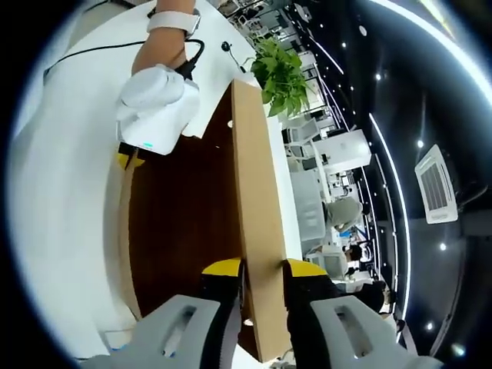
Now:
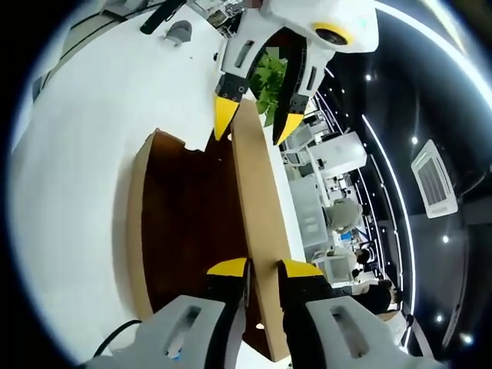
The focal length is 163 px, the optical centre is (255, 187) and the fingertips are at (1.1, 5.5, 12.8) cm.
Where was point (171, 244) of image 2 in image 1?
[162, 230]
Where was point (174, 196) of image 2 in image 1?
[168, 183]
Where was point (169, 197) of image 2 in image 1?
[163, 183]
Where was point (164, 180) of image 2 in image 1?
[158, 166]
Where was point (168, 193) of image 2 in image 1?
[162, 180]
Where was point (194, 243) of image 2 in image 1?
[187, 230]
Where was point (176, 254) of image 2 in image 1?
[167, 240]
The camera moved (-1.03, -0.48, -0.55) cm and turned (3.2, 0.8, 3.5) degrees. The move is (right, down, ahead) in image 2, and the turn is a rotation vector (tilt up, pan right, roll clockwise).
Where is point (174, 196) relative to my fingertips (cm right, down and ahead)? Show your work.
Match in image 1: (168, 183)
Lens distortion: small
Without the rotation = (168, 183) rotated by (-3.2, -0.8, -3.5) degrees = (165, 198)
Shift in x = 165 - 174 = -9 px, too small to triangulate
Depth ≈ 29.3 cm
Right of the camera ≈ -16.0 cm
Down from the camera ≈ 1.8 cm
From the fingertips = (right, down, depth) - fingertips = (-16.0, 1.8, 29.3) - (1.1, 5.5, 12.8) = (-17.1, -3.7, 16.5) cm
Between the fingers? no
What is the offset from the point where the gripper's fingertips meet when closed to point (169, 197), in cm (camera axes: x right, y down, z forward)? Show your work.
Match in image 1: (163, 183)
Lens distortion: too large to triangulate
Depth ≈ 28.5 cm
Right of the camera ≈ -16.7 cm
Down from the camera ≈ 2.0 cm
From the fingertips = (right, down, depth) - fingertips = (-16.7, 2.0, 28.5) - (1.1, 5.5, 12.8) = (-17.8, -3.5, 15.7) cm
Between the fingers? no
